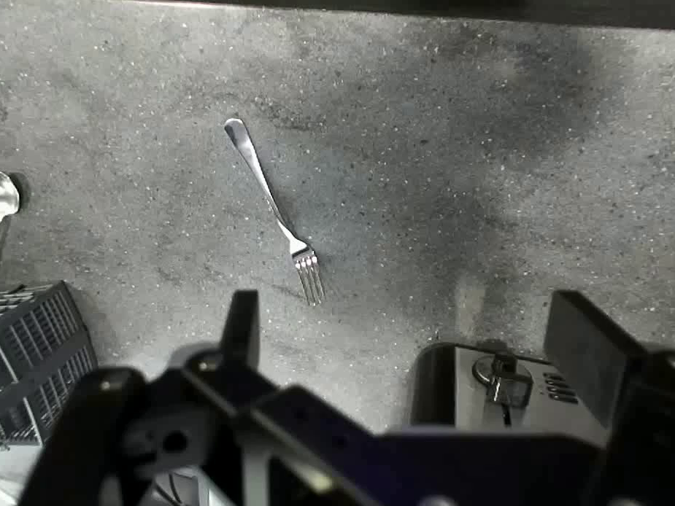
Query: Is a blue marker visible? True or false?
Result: false
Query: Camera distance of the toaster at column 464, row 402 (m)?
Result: 0.447
